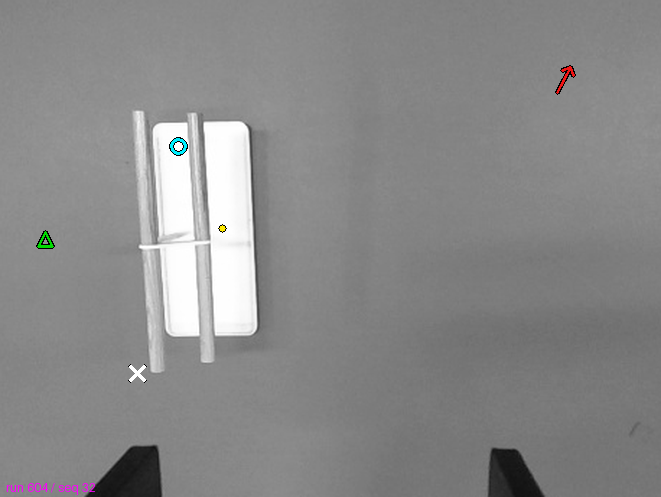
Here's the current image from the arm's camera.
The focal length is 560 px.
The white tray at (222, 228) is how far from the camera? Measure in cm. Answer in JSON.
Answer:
{"value_cm": 63.2}
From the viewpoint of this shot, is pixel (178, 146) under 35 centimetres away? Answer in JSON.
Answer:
{"value": false}
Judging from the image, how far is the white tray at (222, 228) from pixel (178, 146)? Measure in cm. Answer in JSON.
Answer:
{"value_cm": 10.3}
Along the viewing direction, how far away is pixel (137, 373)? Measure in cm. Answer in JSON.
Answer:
{"value_cm": 66.7}
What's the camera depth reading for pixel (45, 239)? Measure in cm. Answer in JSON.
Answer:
{"value_cm": 65.8}
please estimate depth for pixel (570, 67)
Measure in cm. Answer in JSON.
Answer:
{"value_cm": 60.5}
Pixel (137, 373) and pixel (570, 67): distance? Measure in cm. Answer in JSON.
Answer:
{"value_cm": 60.4}
